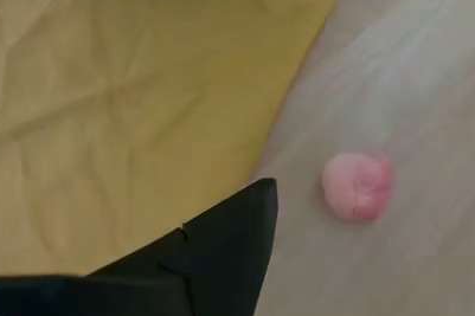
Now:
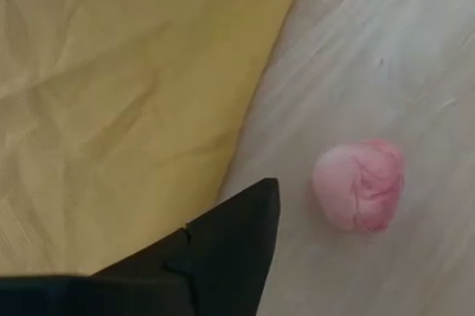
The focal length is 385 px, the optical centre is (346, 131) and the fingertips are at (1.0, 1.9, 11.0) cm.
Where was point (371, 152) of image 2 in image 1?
[368, 159]
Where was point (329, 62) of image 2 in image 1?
[340, 88]
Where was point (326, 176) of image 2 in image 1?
[332, 175]
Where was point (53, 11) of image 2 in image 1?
[127, 33]
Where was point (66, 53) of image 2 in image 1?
[135, 67]
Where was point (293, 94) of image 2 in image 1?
[310, 110]
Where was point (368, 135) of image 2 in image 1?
[368, 146]
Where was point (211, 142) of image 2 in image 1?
[244, 142]
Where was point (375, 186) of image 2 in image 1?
[371, 185]
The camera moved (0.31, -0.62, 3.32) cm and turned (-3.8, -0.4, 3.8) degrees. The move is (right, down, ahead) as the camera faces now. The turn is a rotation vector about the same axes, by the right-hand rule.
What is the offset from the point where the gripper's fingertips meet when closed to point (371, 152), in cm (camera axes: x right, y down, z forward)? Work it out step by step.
Same point in image 1: (368, 159)
Lens distortion: small
Corrected for the turn = (368, 159) rotated by (3.8, 0.4, -3.8) degrees = (372, 132)
Disparity in y = 132 − 152 = -20 px
Pixels from centre = 132 − 131 = 1 px
Depth = (focal length × move down − pixels from centre × move ahead) / disparity = (385 × (-0.62) − 1 × 3.32) / (-20) = (-238.7 − 3.32) / (-20) = -242.02 / (-20) = 12.1 cm
Right of the camera = (x − centre x) × depth / focal length = (371 − 346) × 12.1 / 385 = 0.8 cm
Down from the camera = (y − centre y) × depth / focal length = (152 − 131) × 12.1 / 385 = 0.7 cm
Offset = (right, down, depth) − fingertips = (0.8, 0.7, 12.1) − (1.0, 1.9, 11.0) = (-0.2, -1.2, 1.1) cm
Between the fingers? no
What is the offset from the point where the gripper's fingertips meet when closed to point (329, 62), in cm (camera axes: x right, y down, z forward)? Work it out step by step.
Same point in image 1: (340, 88)
Lens distortion: small, but there's too little parallax to triangulate reliably
Depth ≈ 14.1 cm
Right of the camera = (x − centre x) × depth / focal length = (329 − 346) × 14.1 / 385 = -0.6 cm
Down from the camera = (y − centre y) × depth / focal length = (62 − 131) × 14.1 / 385 = -2.5 cm
Offset = (right, down, depth) − fingertips = (-0.6, -2.5, 14.1) − (1.0, 1.9, 11.0) = (-1.6, -4.4, 3.1) cm
Between the fingers? no
